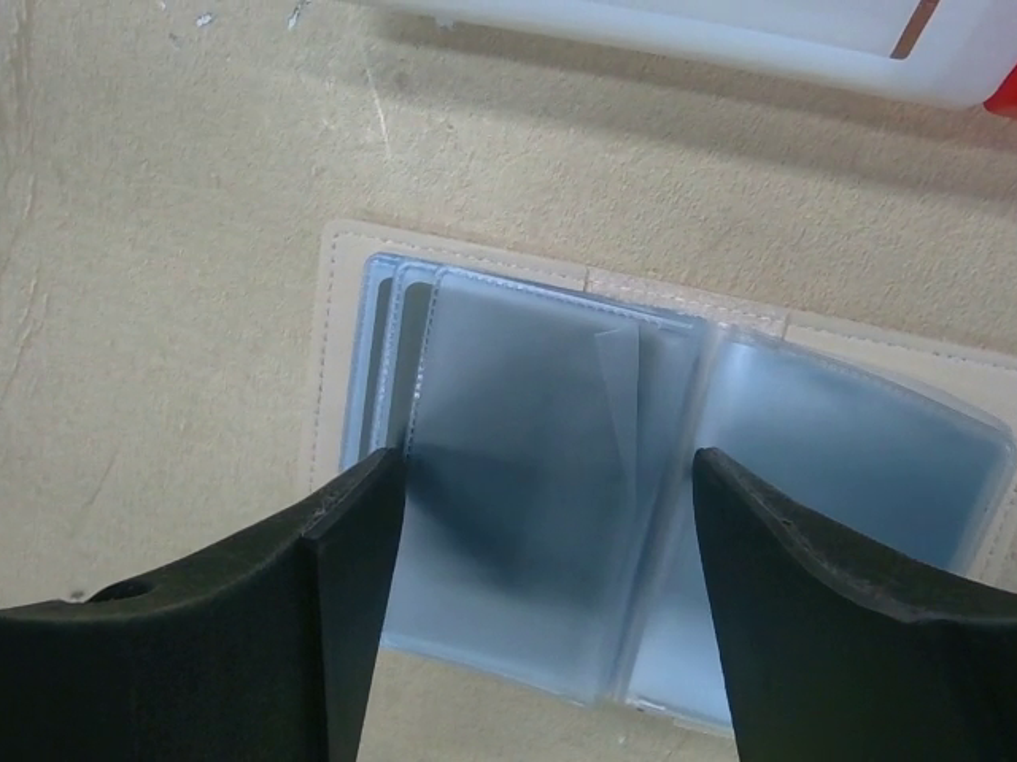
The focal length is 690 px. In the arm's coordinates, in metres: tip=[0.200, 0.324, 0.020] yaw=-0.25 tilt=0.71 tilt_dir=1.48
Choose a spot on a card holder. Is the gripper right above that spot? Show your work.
Card holder: at (854, 445)
Going straight down, the gripper lands at: (552, 453)
Gap right in the image ~ 0.066 m
Gap up in the image ~ 0.003 m
Image right, in the arm's axes = (cos(yaw), sin(yaw)) = (cos(-0.25), sin(-0.25)) = (0.969, -0.247)
Image up, in the arm's axes = (-sin(yaw), cos(yaw)) = (0.247, 0.969)
Move = gap right * image right + gap up * image up = 0.066 * (0.969, -0.247) + 0.003 * (0.247, 0.969) = (0.065, -0.013) m
Goal = tip + move = (0.200, 0.324) + (0.065, -0.013) = (0.265, 0.311) m
Length of the move = sqrt(0.065**2 + (-0.013)**2) = 0.066 m
Lined up (within 0.02 m)? 0.066 >= 0.02, so no
